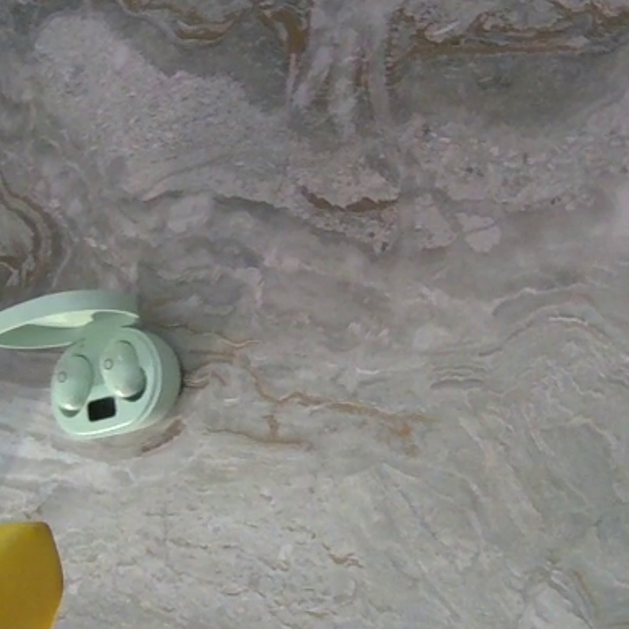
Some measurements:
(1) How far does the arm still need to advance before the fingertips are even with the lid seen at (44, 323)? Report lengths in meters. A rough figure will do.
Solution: 0.14 m
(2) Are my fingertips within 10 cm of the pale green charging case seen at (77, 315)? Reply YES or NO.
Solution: NO
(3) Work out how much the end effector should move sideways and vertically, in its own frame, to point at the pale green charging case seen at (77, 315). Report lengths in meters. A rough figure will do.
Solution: left: 0.10 m, down: 0.03 m
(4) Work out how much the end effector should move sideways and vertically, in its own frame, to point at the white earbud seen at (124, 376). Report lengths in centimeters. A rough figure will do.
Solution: left: 9 cm, down: 5 cm
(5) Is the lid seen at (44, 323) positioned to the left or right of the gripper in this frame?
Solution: left
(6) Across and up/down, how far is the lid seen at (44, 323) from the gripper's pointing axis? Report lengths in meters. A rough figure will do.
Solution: left: 0.12 m, down: 0.03 m
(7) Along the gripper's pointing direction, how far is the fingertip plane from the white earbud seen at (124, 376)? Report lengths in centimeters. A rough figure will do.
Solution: 14 cm
